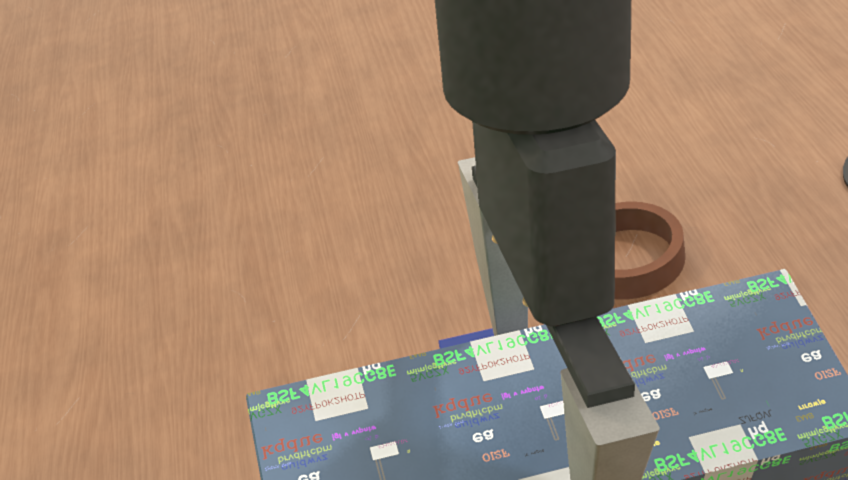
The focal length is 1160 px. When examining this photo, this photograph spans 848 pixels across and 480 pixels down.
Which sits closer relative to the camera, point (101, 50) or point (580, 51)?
point (580, 51)

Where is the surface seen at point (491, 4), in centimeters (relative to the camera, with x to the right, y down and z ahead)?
(1.7, -5.9, 29.2)

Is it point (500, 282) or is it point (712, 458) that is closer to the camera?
point (712, 458)

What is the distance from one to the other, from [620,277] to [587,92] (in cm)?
61.3

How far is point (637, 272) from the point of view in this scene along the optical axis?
907 mm

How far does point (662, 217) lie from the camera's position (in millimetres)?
951

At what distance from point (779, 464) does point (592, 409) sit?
0.339 ft

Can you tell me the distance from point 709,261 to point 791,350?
1.741 ft

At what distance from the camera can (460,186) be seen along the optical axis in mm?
1079

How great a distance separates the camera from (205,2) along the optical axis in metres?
1.488

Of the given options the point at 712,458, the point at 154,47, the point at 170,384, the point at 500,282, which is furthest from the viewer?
the point at 154,47

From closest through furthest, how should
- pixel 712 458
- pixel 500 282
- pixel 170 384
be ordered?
pixel 712 458
pixel 500 282
pixel 170 384

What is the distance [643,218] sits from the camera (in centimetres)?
97.0

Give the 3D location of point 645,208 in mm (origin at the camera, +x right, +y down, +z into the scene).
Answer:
(184, -26, 964)

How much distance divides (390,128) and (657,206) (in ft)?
1.066

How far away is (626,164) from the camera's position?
1.053m

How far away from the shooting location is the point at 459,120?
1163mm

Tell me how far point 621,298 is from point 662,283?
0.034 m

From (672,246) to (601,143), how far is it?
0.630 metres

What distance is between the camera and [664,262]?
35.80 inches

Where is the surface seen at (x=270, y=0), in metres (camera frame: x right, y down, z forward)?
(-0.193, -0.300, 1.454)

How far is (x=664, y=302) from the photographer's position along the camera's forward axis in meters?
0.429

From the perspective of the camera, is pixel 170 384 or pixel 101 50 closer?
pixel 170 384
